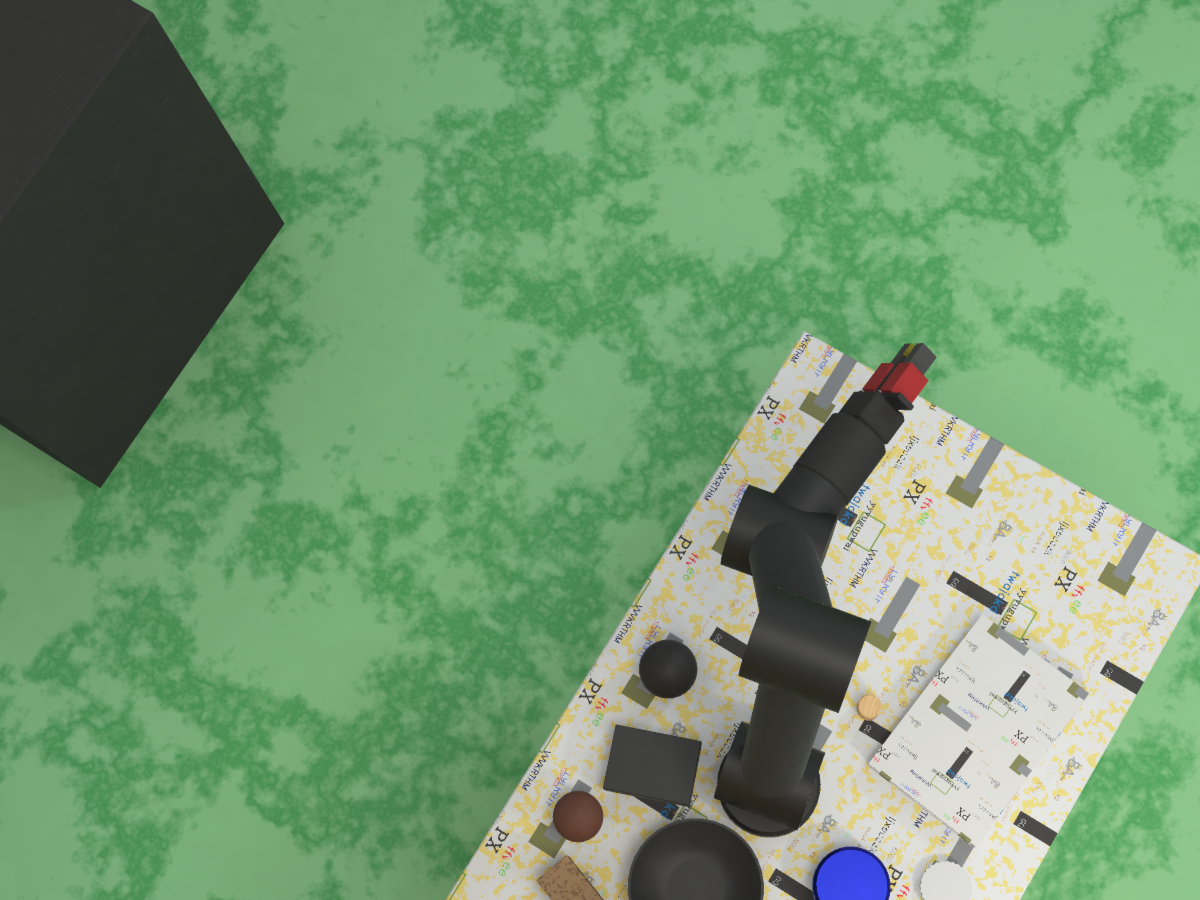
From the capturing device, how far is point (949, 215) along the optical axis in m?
3.09

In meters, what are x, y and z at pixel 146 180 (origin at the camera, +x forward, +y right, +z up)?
(2.684, -0.619, 0.368)

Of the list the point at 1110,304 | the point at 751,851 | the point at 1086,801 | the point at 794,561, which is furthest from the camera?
the point at 1110,304

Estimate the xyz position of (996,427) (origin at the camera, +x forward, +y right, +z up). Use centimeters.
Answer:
(299.7, 60.4, 3.4)

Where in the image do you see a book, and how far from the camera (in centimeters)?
[978, 730], 220.1 centimeters

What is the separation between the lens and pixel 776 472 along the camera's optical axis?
2.32 m

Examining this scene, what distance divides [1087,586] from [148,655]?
1.46 meters

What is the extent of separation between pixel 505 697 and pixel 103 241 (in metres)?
0.89

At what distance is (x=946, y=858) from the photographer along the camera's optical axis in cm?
219.0

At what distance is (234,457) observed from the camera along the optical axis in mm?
3075

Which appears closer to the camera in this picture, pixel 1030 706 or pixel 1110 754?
pixel 1030 706

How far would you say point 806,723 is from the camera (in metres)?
1.85

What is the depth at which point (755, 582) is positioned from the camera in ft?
6.21

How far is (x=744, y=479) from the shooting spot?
7.604ft

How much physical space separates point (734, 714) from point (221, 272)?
1237mm

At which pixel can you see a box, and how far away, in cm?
(652, 765), 221.1 cm

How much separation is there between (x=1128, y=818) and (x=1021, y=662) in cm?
74.1

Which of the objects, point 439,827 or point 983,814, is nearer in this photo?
point 983,814

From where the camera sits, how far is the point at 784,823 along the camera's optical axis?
2082 millimetres
